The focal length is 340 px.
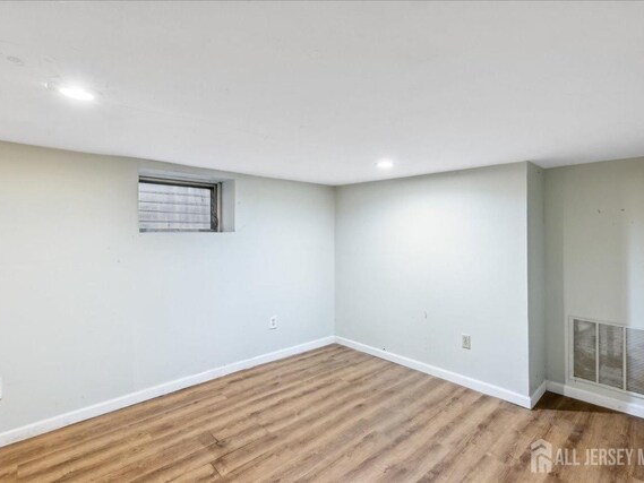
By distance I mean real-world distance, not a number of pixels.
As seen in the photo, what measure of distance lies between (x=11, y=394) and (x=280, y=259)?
2.36m

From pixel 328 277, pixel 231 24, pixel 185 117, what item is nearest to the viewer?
pixel 231 24

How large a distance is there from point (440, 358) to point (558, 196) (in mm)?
1808

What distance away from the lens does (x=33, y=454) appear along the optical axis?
2115 mm

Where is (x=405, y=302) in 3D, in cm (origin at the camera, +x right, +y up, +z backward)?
(88, -65, -363)

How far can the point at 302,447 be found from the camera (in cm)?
224

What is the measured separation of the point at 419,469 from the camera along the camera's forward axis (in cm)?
204

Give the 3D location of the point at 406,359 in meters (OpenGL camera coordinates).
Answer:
(0.89, -1.24, -3.61)

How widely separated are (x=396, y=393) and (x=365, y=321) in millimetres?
1089

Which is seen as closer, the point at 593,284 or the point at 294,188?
the point at 593,284

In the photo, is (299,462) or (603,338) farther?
(603,338)

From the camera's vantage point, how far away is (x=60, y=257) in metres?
2.41

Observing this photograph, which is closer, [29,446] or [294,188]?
[29,446]

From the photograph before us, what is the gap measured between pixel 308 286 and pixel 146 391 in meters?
1.94

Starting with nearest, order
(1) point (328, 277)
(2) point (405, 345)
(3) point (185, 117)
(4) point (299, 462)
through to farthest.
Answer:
(3) point (185, 117)
(4) point (299, 462)
(2) point (405, 345)
(1) point (328, 277)

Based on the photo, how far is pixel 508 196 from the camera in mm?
2870

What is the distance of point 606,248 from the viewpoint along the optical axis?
9.07ft

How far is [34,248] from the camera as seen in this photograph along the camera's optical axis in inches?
90.6

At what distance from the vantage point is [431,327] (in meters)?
3.42

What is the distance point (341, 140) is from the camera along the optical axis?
2.16 meters

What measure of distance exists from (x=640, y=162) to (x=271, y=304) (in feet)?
11.1

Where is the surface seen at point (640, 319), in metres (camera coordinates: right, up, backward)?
(2.42, -0.59, -2.63)

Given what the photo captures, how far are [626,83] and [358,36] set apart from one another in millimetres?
1109
